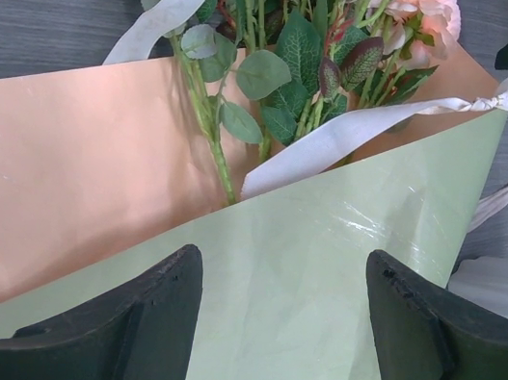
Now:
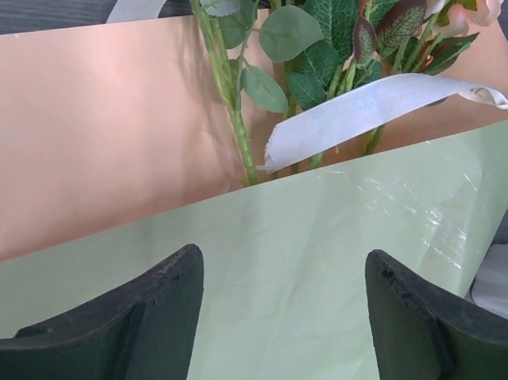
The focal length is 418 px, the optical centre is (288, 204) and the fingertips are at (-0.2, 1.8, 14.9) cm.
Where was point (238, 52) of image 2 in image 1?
[217, 90]
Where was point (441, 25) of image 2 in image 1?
[403, 59]
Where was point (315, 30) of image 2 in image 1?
[284, 73]
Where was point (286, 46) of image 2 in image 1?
[260, 86]
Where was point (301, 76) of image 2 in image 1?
[274, 109]
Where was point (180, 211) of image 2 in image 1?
[167, 234]
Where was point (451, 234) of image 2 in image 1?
[402, 246]
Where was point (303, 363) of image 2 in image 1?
[273, 376]
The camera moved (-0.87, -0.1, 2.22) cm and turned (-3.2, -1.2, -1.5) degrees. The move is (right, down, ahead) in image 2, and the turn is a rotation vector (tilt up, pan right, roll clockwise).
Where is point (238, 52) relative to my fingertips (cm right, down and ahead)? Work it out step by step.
Match in image 1: (217, 90)
Lens distortion: small
With the camera's turn undone = (217, 90) rotated by (3.2, 1.2, 1.5) degrees = (228, 63)
Disparity in y = 63 - 52 = 11 px
Pixels from centre = 63 - 204 = -141 px
Depth = (focal length * move down - pixels from centre * move ahead) / disparity = (418 * (-0.1) - (-141) * 2.22) / 11 = (-41.8 - (-313.02)) / 11 = 271.22 / 11 = 24.7 cm
Right of the camera = (x - centre x) * depth / focal length = (238 - 288) * 24.7 / 418 = -3.0 cm
Down from the camera = (y - centre y) * depth / focal length = (52 - 204) * 24.7 / 418 = -9.0 cm
From the fingertips = (right, down, depth) - fingertips = (-3.0, -9.0, 24.7) - (-0.2, 1.8, 14.9) = (-2.8, -10.8, 9.8) cm
Between the fingers? no
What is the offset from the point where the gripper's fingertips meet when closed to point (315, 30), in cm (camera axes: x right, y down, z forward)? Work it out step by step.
Match in image 1: (284, 73)
Lens distortion: small
With the camera's turn undone = (284, 73) rotated by (3.2, 1.2, 1.5) degrees = (297, 47)
Disparity in x = 297 - 315 = -18 px
Pixels from centre = 297 - 288 = 9 px
Depth = (focal length * move right - pixels from centre * move ahead) / disparity = (418 * (-0.87) - 9 * 2.22) / (-18) = (-363.66 - 19.98) / (-18) = -383.64 / (-18) = 21.3 cm
Right of the camera = (x - centre x) * depth / focal length = (315 - 288) * 21.3 / 418 = 1.4 cm
Down from the camera = (y - centre y) * depth / focal length = (30 - 204) * 21.3 / 418 = -8.9 cm
From the fingertips = (right, down, depth) - fingertips = (1.4, -8.9, 21.3) - (-0.2, 1.8, 14.9) = (1.6, -10.7, 6.4) cm
Between the fingers? no
